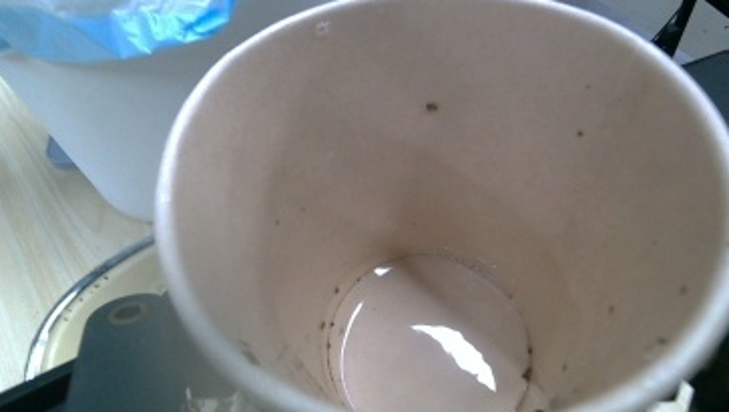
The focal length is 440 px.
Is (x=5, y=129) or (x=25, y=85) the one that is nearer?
(x=25, y=85)

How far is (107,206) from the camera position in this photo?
340mm

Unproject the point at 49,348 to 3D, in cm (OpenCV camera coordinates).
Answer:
(-11.5, 5.2, 16.2)

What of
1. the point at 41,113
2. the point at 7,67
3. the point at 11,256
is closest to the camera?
the point at 7,67

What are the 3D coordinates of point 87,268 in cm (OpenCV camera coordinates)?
(-19.5, 4.4, 31.2)

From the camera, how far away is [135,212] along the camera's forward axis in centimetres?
32.4

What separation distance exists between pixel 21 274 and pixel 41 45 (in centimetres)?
20.2

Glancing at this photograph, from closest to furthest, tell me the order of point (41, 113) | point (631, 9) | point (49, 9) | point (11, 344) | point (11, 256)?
1. point (49, 9)
2. point (41, 113)
3. point (11, 344)
4. point (11, 256)
5. point (631, 9)

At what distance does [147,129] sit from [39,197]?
16.9 cm

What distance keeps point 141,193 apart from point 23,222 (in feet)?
0.348

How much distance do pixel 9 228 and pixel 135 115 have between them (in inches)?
7.11

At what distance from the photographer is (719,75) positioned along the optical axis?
89.0cm

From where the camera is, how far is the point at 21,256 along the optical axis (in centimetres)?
31.4

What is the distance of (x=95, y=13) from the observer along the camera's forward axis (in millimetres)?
157

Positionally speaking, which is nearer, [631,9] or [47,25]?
[47,25]

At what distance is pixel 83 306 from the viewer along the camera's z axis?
17.2 cm

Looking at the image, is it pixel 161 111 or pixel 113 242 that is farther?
pixel 113 242

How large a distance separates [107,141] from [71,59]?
76mm

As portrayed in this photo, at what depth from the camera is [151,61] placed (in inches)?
7.87

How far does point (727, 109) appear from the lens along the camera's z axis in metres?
0.833

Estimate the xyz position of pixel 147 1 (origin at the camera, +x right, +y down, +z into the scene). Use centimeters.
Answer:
(-7.8, -7.4, 15.6)

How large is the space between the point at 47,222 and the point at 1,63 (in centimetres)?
15.7

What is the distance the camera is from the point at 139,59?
7.79 inches
